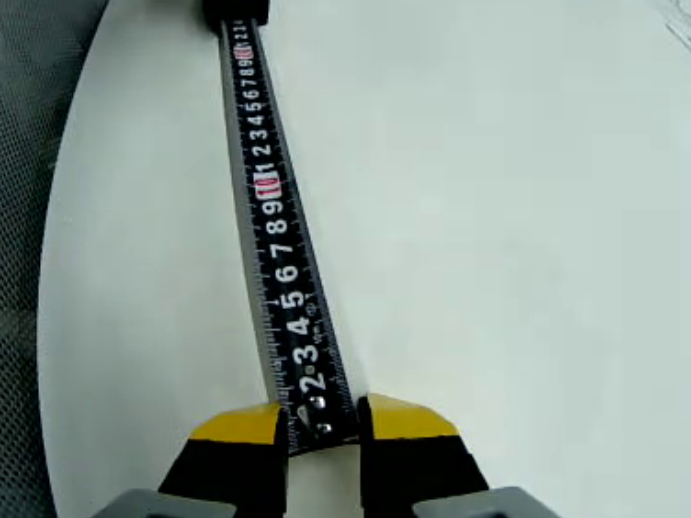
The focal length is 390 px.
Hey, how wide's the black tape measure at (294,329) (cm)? approx. 2.5 cm
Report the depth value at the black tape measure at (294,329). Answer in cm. approx. 13.1 cm
